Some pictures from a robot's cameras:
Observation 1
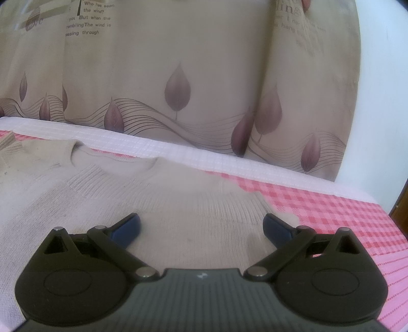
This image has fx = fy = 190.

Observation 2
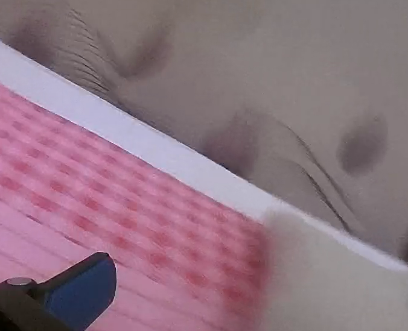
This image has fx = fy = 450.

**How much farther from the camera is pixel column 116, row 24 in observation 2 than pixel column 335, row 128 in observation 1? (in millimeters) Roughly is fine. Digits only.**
122

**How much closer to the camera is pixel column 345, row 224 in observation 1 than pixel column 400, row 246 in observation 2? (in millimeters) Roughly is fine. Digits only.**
317

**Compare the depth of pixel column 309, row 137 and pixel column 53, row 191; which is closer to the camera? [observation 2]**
pixel column 53, row 191

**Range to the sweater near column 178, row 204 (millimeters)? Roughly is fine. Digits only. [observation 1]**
203

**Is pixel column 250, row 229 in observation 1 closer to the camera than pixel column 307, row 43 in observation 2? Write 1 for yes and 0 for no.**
1

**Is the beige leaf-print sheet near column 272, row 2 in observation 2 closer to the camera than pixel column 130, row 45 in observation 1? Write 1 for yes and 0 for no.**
0

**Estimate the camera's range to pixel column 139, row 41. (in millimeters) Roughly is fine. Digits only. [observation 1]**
310

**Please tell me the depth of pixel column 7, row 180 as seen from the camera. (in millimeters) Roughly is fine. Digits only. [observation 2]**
255

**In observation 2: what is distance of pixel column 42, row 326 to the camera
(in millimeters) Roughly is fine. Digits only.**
81

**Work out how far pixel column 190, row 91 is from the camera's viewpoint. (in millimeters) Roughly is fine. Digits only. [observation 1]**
357

